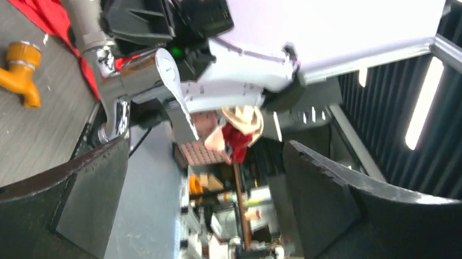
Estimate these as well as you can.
To centre the orange faucet near (12, 79) in the frame, would a right or left pan of the camera help?

left

From the camera's view, can you rule out the silver faucet near (145, 82) being to the left of the orange faucet near (12, 79)?

yes

